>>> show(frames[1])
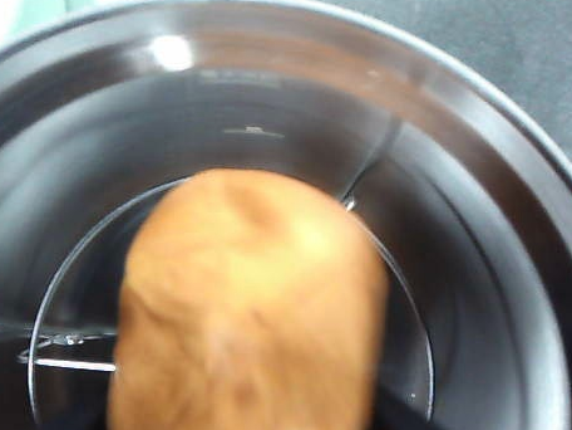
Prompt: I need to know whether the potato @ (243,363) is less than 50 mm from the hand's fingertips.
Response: yes

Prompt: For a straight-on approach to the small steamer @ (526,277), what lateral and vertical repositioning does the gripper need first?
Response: 54 mm to the right and 31 mm up to line up with the small steamer @ (526,277).

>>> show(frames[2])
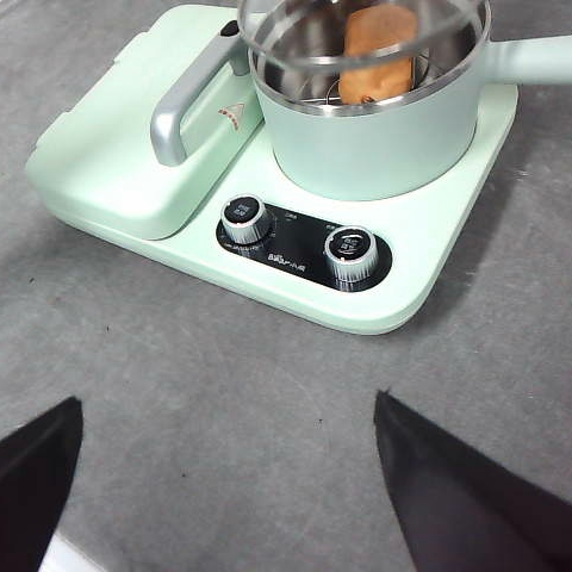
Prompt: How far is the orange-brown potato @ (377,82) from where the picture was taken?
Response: Around 356 mm.

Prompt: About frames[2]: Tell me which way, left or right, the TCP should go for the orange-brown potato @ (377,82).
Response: Right, no doubt.

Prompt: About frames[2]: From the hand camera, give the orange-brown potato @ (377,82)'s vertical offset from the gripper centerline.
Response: 68 mm up.

